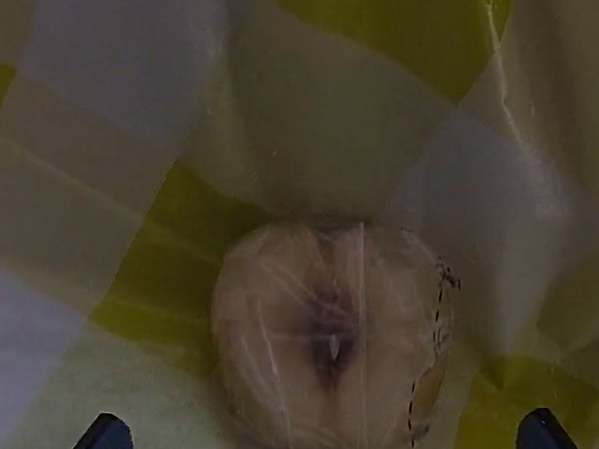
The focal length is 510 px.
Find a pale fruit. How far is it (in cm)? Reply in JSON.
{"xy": [332, 327], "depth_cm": 12.6}
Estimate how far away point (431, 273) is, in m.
0.13
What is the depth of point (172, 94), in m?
0.12
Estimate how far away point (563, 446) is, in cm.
9.4
